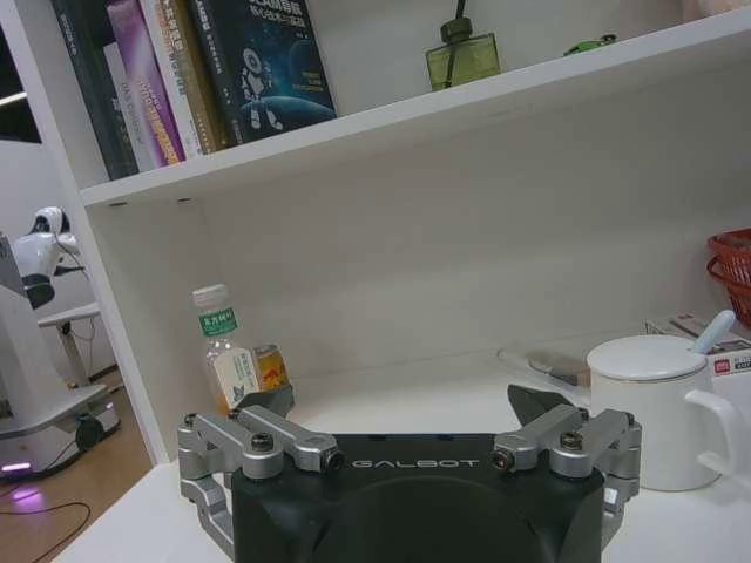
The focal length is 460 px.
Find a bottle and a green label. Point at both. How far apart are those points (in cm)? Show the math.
Bottle: at (467, 58), depth ≈ 58.2 cm
Green label: at (217, 323), depth ≈ 53.9 cm
Gap in the image plane ≈ 44.8 cm
Depth gap = 58.2 − 53.9 = 4.3 cm
Straight-line distance = √(gap in the image plane² + depth gap²) = √(44.8² + 4.3²) = 45.0 cm
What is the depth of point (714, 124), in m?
0.582
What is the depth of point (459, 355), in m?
0.697
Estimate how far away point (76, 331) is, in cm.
359.7
